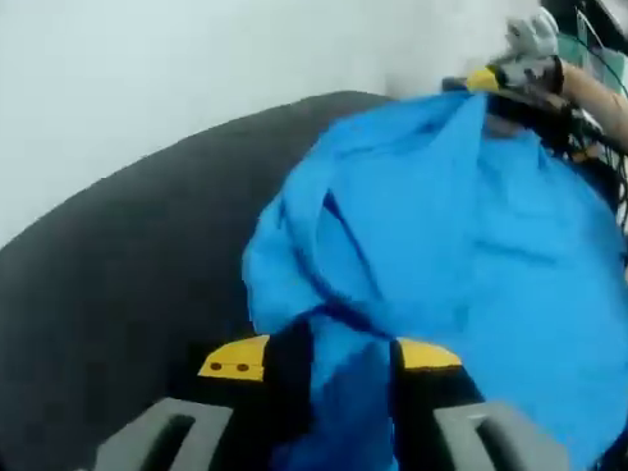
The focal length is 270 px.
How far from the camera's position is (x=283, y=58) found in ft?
1.676

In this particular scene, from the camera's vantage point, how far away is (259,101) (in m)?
0.537

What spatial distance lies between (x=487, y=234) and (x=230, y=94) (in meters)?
0.517

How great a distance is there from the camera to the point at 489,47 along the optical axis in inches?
45.43

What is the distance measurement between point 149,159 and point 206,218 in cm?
25.2

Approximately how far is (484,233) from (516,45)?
0.337 metres

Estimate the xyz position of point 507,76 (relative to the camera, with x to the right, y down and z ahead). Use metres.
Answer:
(0.284, -0.236, 0.275)

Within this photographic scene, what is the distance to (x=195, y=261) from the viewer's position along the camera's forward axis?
21.2 centimetres

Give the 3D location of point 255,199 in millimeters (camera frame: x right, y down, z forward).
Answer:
(-61, -37, 275)

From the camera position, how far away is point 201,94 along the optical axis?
17.35 inches

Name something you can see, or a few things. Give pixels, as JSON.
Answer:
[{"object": "blue cloth", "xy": [458, 256]}, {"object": "dark grey worktop", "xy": [102, 269]}]

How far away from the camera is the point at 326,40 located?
550mm

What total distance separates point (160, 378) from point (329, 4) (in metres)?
0.747

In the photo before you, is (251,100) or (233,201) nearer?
(233,201)

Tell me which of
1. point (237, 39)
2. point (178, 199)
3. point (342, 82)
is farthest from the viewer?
point (342, 82)

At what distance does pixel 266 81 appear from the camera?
52.1 cm

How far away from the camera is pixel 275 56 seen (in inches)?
19.57

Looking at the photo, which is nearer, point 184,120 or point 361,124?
point 361,124
